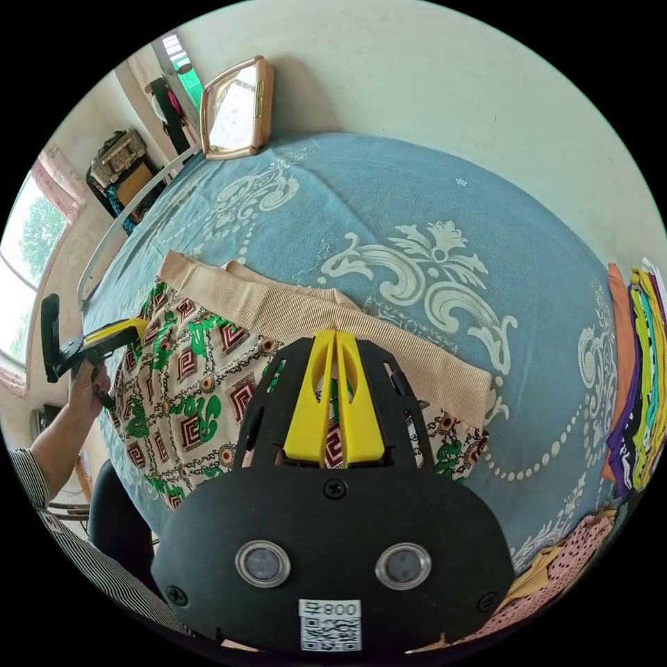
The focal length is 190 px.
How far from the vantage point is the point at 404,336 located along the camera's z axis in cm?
21.1

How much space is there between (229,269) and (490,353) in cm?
40.9

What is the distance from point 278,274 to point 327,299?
97 millimetres

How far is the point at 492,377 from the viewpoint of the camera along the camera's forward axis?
19.0 cm

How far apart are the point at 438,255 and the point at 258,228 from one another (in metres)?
0.322

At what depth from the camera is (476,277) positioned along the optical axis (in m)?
0.227

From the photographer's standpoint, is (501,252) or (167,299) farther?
(167,299)

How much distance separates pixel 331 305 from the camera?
23.3 cm

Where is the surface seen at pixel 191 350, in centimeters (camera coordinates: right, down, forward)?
(-22.6, 2.0, 25.4)

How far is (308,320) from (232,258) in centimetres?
21.3

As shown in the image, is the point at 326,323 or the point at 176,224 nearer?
the point at 326,323

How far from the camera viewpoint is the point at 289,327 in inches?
9.42

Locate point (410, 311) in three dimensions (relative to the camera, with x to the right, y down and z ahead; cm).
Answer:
(9.4, -3.3, 23.2)

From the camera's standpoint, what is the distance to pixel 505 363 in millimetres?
191

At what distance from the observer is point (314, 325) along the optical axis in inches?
9.17

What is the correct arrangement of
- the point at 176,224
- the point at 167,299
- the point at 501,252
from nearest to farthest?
the point at 501,252 → the point at 167,299 → the point at 176,224

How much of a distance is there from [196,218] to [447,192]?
2.034 ft

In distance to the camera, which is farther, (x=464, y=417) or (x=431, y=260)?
(x=431, y=260)

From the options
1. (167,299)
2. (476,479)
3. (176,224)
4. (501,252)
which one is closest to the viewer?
(476,479)

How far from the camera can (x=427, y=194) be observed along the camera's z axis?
0.931ft

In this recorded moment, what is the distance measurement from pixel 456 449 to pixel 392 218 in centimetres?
33.8

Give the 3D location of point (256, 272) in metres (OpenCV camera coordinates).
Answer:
(-0.130, -0.106, 0.288)

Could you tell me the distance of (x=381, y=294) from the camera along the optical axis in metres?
0.244
